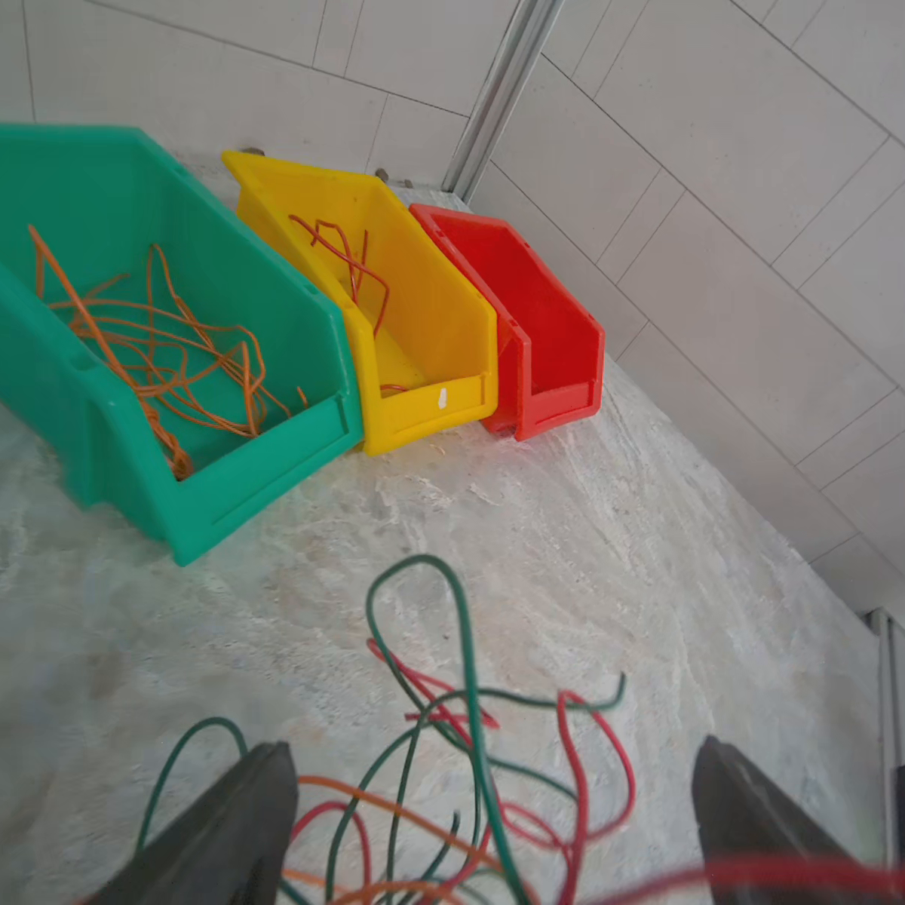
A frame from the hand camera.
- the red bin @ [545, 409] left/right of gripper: Right
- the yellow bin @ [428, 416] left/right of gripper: Left
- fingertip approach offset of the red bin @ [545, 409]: 29.6 centimeters
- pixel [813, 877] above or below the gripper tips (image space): Below
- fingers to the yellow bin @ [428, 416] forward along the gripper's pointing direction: 23.1 centimeters
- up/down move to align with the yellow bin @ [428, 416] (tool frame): 2.3 centimeters down
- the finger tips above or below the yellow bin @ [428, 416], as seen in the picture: Below
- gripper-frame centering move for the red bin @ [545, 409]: 3.6 centimeters right / 4.2 centimeters down
